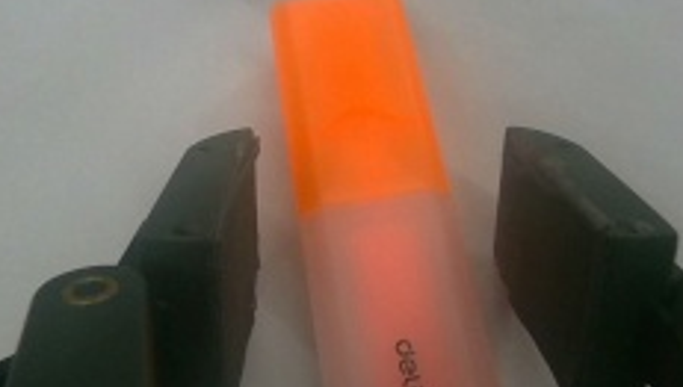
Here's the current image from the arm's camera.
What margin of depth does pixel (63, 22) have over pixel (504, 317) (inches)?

0.9

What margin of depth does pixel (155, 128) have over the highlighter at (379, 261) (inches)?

1.0

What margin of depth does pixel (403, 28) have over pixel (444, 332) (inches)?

0.8

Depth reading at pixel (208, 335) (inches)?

2.9

